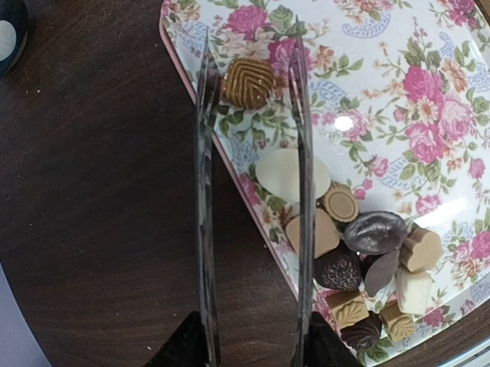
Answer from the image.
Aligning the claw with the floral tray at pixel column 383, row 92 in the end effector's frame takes 78 millimeters to the right and 86 millimeters up.
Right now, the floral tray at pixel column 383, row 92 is 144 millimeters from the gripper tips.
